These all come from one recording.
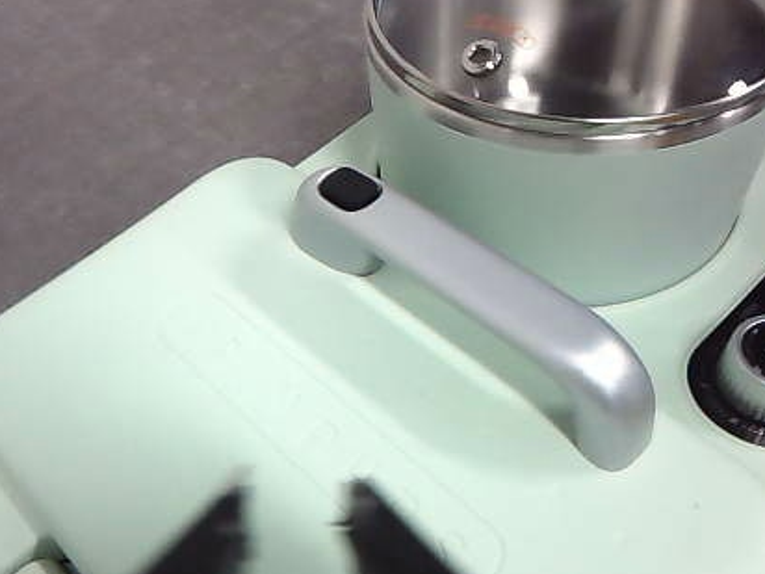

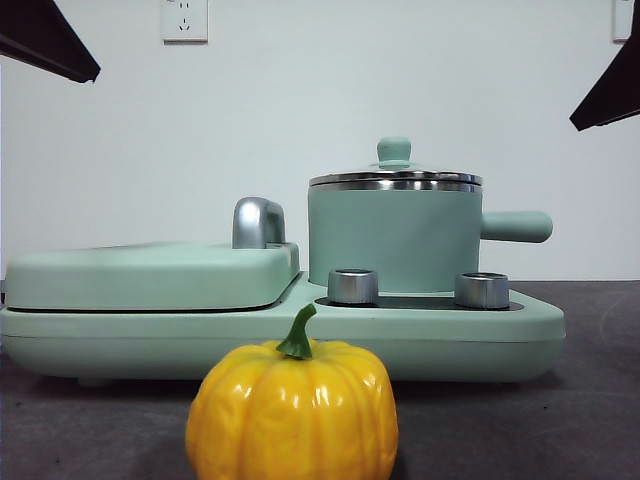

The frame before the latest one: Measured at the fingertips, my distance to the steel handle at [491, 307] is 13.4 cm.
